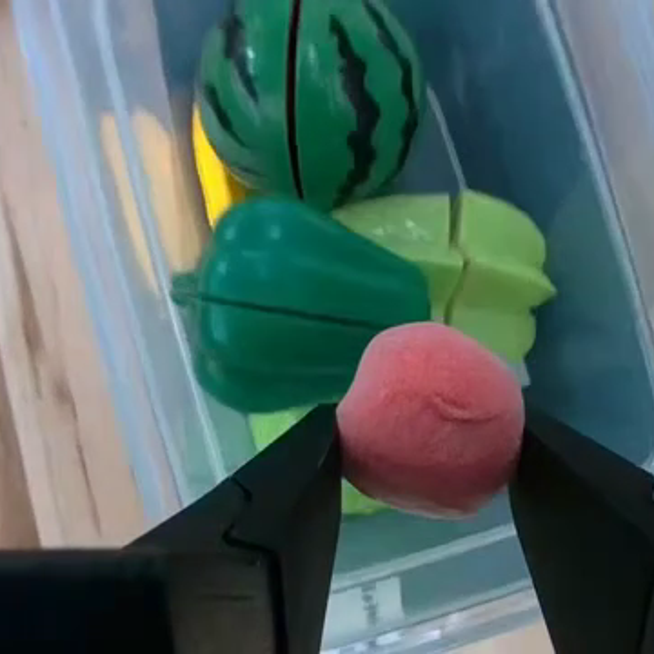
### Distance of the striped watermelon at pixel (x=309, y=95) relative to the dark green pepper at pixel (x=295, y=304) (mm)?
Around 53mm.

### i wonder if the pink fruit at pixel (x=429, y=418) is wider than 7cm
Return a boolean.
False

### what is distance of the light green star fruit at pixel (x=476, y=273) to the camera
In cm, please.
Around 15.7cm.

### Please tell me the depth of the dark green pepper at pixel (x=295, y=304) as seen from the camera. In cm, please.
Around 12.1cm.

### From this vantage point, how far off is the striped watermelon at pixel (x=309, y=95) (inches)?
Around 5.4in.

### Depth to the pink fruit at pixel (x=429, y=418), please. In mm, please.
Around 89mm.

